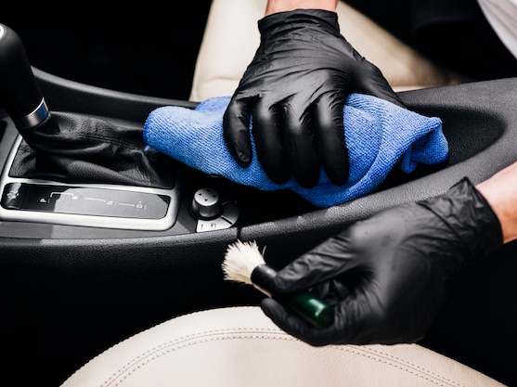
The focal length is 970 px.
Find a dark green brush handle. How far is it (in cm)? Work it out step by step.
Pixel: (295, 300)
Endpoints: (252, 273), (332, 321)
Apparent size = sqrt((332 - 252)^2 + (321 - 273)^2) = 93 px
Physical size: about 7.6 cm
Depth = focal length * physical size / apparent size = 970 * 7.6 / 93 = 79.3 cm
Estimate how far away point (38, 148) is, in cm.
95.3
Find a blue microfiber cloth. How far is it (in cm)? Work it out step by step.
Pixel: (363, 141)
Endpoints: (146, 141), (446, 149)
Apparent size = sqrt((446 - 146)^2 + (149 - 141)^2) = 300 px
Physical size: about 28.8 cm
Depth = focal length * physical size / apparent size = 970 * 28.8 / 300 = 93.1 cm
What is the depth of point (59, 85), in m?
1.081
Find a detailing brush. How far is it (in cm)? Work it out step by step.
Pixel: (263, 280)
Endpoints: (226, 251), (330, 323)
Apparent size = sqrt((330 - 226)^2 + (323 - 251)^2) = 126 px
Physical size: about 10.5 cm
Depth = focal length * physical size / apparent size = 970 * 10.5 / 126 = 80.8 cm
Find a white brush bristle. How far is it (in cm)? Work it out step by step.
Pixel: (241, 261)
Endpoints: (229, 279), (254, 241)
Apparent size = sqrt((254 - 229)^2 + (279 - 241)^2) = 45 px
Physical size: about 3.9 cm
Depth = focal length * physical size / apparent size = 970 * 3.9 / 45 = 84.1 cm
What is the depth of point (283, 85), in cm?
97.4
